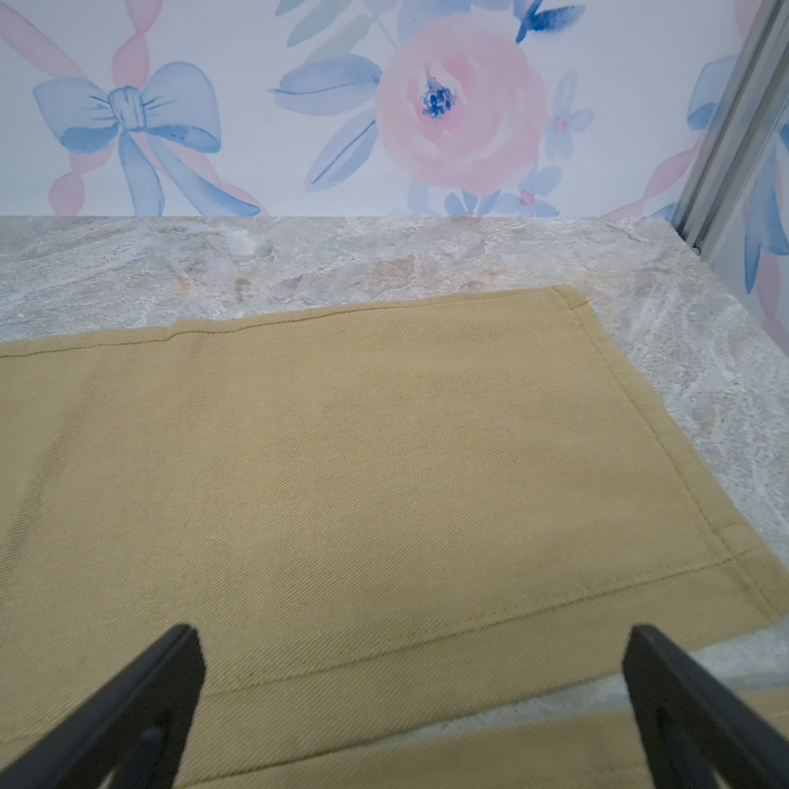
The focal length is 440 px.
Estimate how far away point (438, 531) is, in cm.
19.4
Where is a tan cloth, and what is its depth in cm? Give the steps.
Location: (410, 491)
Endpoints: (273, 315), (317, 753)
Span in pixels = sqrt((317 - 273)**2 + (753 - 315)**2) = 440 px
True span ~ 22.3 cm
Distance from the camera = focal length * true span / span in pixels = 440 * 22.3 / 440 = 22.3 cm
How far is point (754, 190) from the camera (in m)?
0.36
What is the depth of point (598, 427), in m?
0.24
